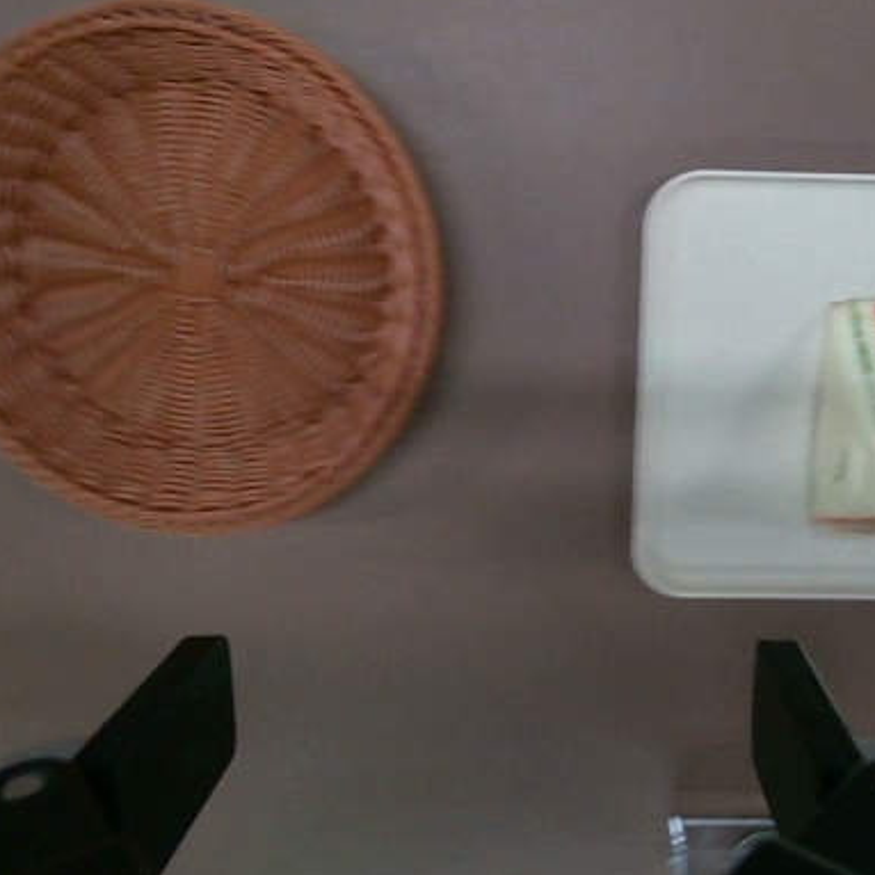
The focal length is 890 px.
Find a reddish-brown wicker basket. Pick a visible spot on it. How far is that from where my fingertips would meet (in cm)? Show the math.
Where the fingertips would meet: pixel (500, 652), depth ≈ 16.3 cm
Reddish-brown wicker basket: pixel (177, 263), depth ≈ 52.3 cm
Ahead = object depth - fingertip depth = 52.3 - 16.3 = 36.0 cm
Right of the fingertips ≈ -21.8 cm
Down from the fingertips ≈ -11.4 cm
Distance = √(ahead² + right² + down²) = √(36.0² + (-21.8)² + (-11.4)²) = 43.6 cm
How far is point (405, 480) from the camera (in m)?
0.557
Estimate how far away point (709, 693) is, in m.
0.585
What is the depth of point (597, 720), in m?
0.588
